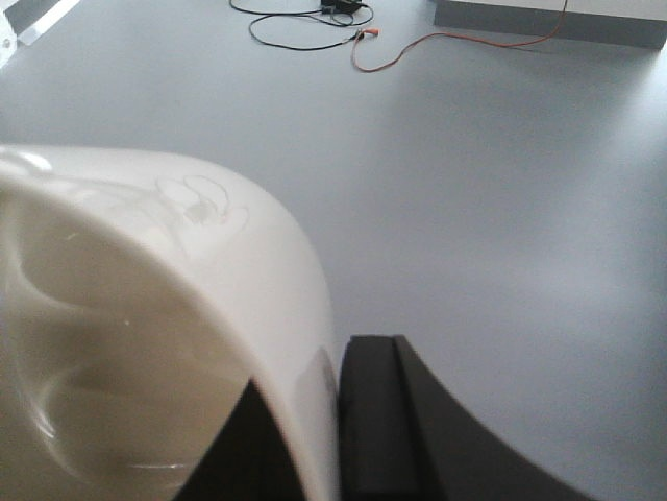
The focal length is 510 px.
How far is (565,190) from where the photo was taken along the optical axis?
1668 millimetres

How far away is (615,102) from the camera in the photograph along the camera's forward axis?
2005 millimetres

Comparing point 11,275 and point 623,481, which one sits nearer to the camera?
point 11,275

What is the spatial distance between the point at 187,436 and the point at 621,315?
54.97 inches

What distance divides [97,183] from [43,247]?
3.9 centimetres

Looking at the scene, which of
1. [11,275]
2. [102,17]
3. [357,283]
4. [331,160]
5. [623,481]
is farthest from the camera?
[102,17]

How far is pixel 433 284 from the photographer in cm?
138.6

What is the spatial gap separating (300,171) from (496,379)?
0.910m

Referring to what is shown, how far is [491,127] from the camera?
1.909 m

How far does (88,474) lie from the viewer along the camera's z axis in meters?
0.166

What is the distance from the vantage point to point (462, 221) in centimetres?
156.5

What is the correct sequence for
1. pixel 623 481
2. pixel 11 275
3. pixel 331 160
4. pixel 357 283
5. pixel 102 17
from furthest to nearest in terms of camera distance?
pixel 102 17, pixel 331 160, pixel 357 283, pixel 623 481, pixel 11 275

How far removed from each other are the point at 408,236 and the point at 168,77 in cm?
130.0

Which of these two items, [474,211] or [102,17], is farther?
[102,17]

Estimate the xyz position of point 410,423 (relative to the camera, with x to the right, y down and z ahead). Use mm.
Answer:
(14, 35, 93)

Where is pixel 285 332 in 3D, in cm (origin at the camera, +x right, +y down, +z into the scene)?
(-1.8, 3.8, 19.3)

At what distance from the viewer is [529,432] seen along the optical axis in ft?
3.647

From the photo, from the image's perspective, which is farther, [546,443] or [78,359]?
[546,443]

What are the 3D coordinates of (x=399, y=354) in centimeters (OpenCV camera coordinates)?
(1.5, 2.8, 11.8)

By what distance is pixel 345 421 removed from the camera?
10.0 centimetres

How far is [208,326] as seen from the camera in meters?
0.173

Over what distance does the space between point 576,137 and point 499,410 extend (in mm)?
1158
